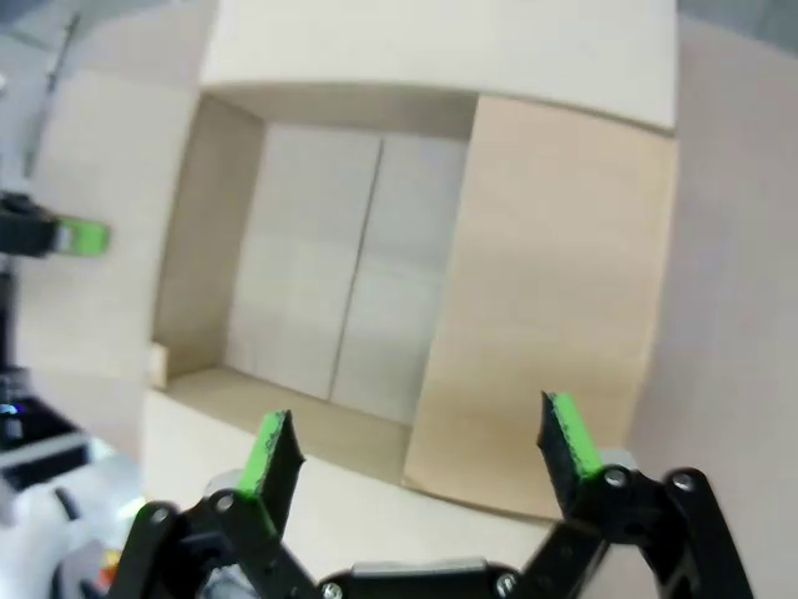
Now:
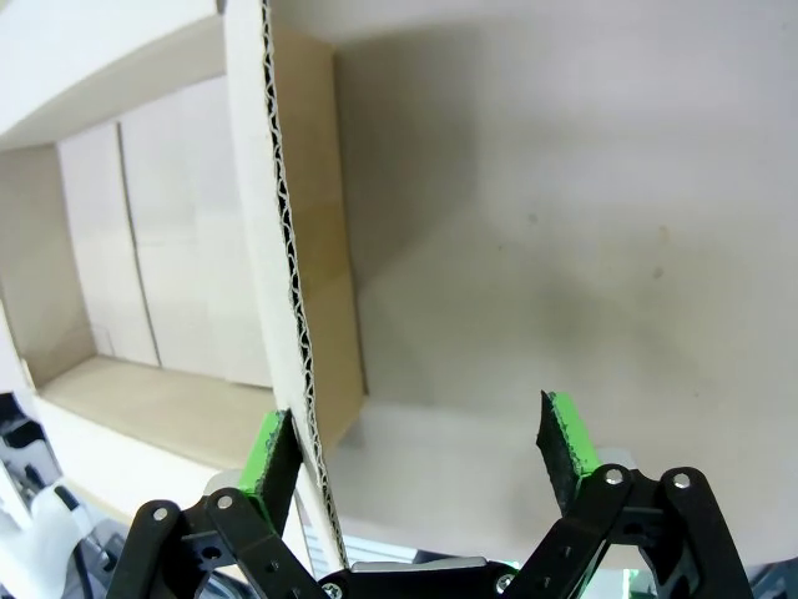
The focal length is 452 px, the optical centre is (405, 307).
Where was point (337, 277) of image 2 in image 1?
hidden
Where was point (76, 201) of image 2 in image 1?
[273, 190]
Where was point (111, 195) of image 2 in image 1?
[341, 206]
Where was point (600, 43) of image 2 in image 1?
out of view
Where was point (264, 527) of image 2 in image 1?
on the gripper
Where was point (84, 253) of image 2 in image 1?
[259, 250]
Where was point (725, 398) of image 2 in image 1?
out of view
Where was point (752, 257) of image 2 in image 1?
out of view
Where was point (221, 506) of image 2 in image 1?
on the gripper
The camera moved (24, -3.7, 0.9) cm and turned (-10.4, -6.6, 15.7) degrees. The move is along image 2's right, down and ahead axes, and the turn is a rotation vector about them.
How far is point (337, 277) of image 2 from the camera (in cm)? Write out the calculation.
Match in image 1: hidden, so can't triangulate
Depth ~ 28.4 cm
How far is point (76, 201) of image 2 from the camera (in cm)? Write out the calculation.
Match in image 1: (273, 190)
Lens distortion: too large to triangulate
Depth ~ 38.6 cm
